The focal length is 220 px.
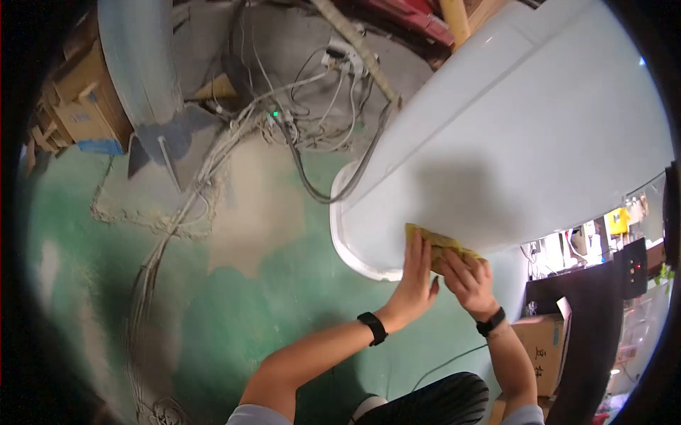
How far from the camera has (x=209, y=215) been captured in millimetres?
523

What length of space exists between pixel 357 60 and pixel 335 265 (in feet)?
1.95

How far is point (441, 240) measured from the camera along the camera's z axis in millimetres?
331

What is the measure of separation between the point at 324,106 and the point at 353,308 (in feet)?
2.27

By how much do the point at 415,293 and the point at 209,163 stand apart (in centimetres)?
62.7

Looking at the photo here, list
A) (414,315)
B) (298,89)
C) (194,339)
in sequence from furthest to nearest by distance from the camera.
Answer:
1. (298,89)
2. (194,339)
3. (414,315)

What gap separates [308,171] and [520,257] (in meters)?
1.45

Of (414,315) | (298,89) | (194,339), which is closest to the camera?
(414,315)

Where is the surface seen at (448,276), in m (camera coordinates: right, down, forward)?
(0.159, 0.095, 0.311)

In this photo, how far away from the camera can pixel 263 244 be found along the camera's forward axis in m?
0.55

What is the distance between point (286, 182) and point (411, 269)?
1.471 feet

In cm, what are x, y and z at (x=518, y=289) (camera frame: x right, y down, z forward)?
(110.8, 47.7, 104.3)

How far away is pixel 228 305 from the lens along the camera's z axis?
46.6cm

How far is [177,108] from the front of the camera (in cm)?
37.0

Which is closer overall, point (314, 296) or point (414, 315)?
point (414, 315)

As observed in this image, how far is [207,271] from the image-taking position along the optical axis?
464 millimetres

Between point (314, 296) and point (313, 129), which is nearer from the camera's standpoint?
point (314, 296)

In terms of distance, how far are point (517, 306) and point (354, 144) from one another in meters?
1.36

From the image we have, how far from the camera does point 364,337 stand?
0.30 meters

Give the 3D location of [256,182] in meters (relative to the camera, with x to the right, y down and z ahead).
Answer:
(-0.271, -0.102, 0.598)

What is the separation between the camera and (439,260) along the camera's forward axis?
1.073 feet

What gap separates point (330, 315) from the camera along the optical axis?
57.6 centimetres
